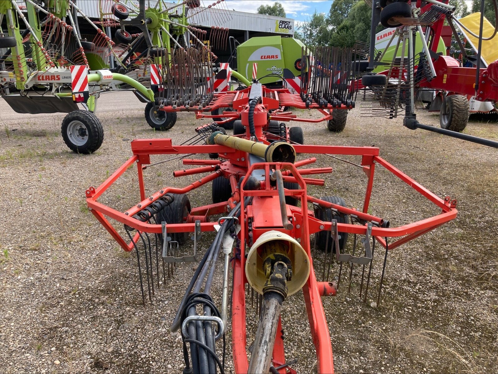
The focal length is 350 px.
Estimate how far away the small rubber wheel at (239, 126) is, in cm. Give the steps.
Endpoints: (239, 119), (239, 134)
Actual span ≈ 21.2 cm
Apparent span = 134 - 119 = 15 px
Depth = focal length × actual span / apparent span = 350 × 21.2 / 15 = 494.7 cm
